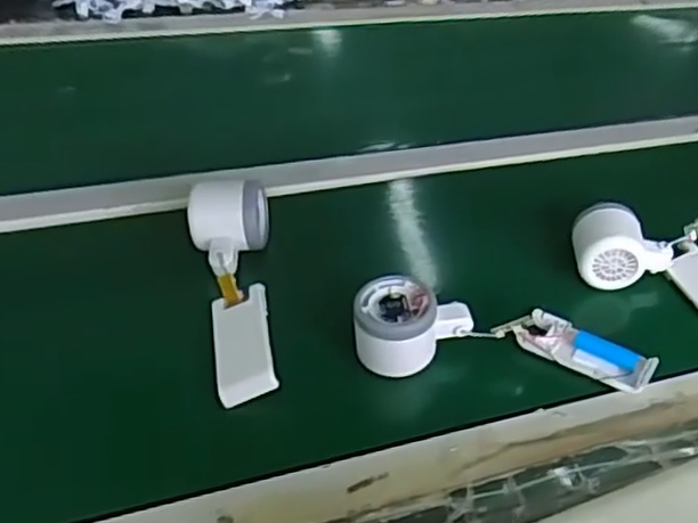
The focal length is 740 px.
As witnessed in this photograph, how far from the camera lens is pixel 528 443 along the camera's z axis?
485 millimetres

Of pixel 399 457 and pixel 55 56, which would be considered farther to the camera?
pixel 55 56

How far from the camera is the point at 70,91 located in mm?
868

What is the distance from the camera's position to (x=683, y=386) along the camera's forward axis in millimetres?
505

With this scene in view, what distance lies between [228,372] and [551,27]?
88.3 cm

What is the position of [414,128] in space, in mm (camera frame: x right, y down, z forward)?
(103, -199, 1119)

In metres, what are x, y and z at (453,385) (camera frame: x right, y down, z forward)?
(0.084, 0.099, 0.582)

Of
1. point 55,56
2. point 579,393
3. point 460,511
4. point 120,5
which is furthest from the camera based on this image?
point 120,5

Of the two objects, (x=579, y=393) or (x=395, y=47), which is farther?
(x=395, y=47)

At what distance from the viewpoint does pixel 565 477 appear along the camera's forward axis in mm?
465

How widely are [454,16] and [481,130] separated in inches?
8.19

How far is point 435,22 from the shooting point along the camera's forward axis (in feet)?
3.42

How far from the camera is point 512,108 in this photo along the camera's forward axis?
1.21 metres

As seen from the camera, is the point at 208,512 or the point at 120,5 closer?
the point at 208,512

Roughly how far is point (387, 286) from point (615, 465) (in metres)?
0.20

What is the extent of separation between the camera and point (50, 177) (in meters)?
0.89

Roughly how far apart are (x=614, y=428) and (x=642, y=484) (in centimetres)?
4.3

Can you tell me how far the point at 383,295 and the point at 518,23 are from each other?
2.490ft

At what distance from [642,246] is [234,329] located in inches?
12.82

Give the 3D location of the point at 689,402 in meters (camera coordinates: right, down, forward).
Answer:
(0.248, 0.104, 0.502)

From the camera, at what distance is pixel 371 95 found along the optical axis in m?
1.05

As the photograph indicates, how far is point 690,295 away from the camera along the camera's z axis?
1.913 feet

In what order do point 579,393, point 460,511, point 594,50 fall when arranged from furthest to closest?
point 594,50 > point 579,393 > point 460,511
